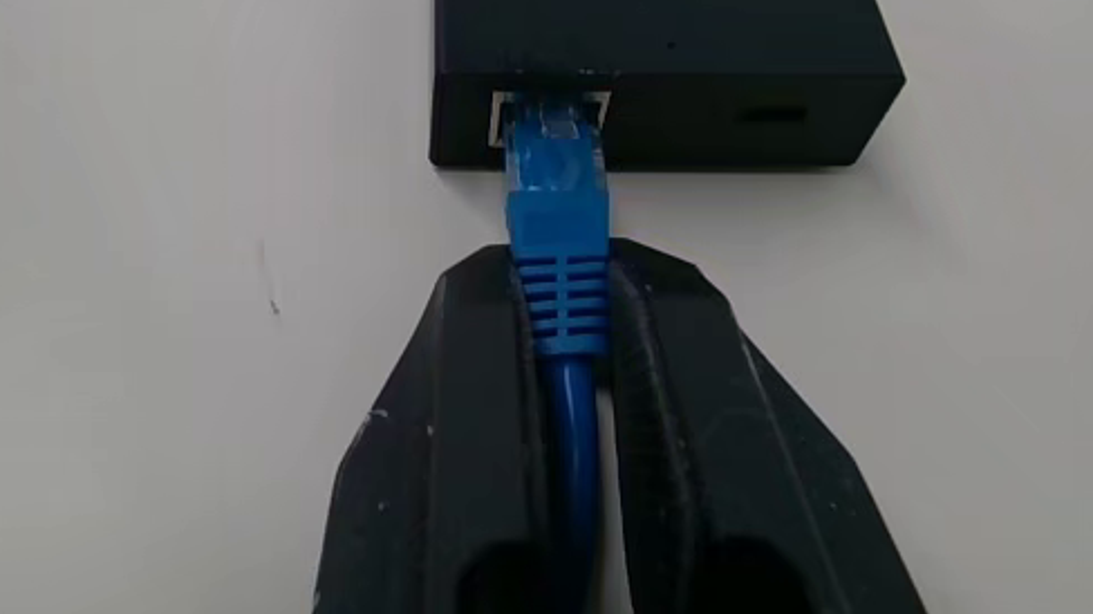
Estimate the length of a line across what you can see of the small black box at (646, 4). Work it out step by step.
True span ~ 5.4 cm
Endpoints: (433, 4), (876, 4)
Span in pixels = 876 - 433 = 443 px
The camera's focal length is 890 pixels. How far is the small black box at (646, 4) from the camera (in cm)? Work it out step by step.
Depth = focal length * true span / span in pixels = 890 * 5.4 / 443 = 10.8 cm
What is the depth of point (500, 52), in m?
0.101
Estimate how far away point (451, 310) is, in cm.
7.7
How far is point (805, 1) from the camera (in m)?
0.106
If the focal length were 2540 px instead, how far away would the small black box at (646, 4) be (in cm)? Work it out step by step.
Depth = focal length * true span / span in pixels = 2540 * 5.4 / 443 = 31.0 cm
